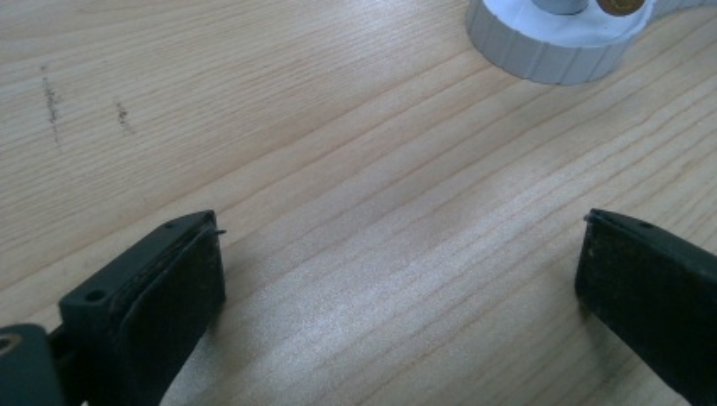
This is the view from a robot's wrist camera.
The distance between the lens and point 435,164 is 11 centimetres.
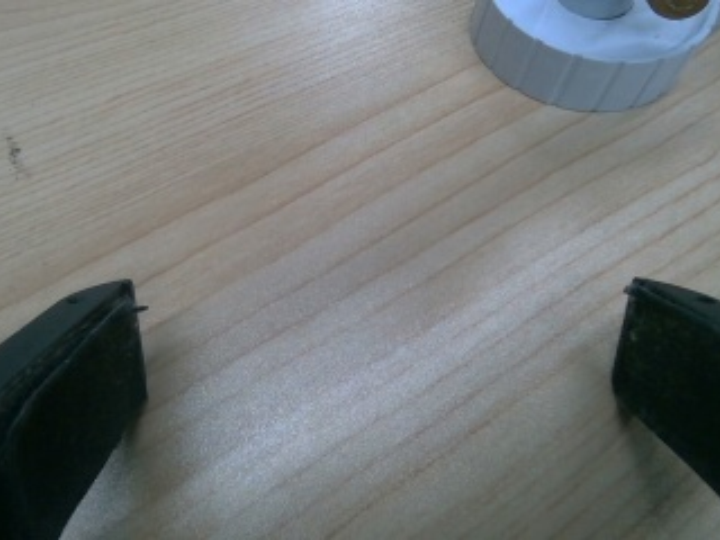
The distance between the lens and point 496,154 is 12 centimetres.
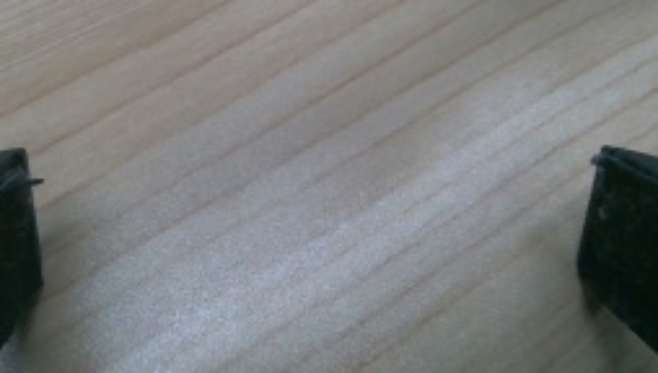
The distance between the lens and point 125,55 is 11 centimetres.
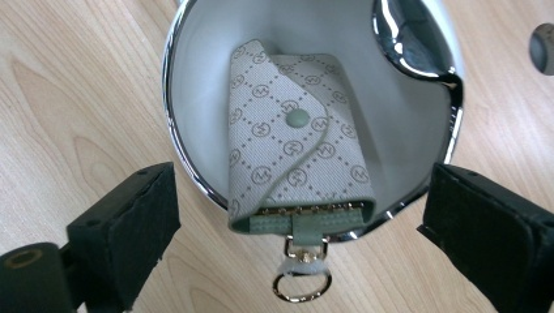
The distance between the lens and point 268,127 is 13 centimetres.
